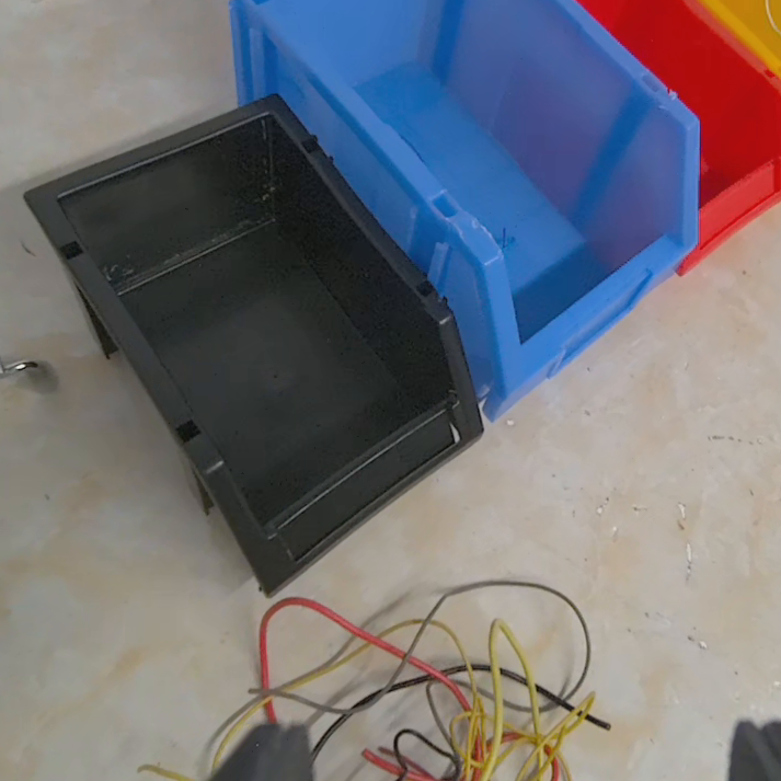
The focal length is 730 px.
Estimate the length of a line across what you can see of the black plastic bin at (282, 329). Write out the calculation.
Real size ≈ 18.2 cm
Opposite edges: (153, 143), (389, 499)
Size in the image = sqrt((389 - 153)^2 + (499 - 143)^2) = 427 px
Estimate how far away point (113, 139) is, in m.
0.407
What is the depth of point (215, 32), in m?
0.459
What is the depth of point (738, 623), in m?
0.371
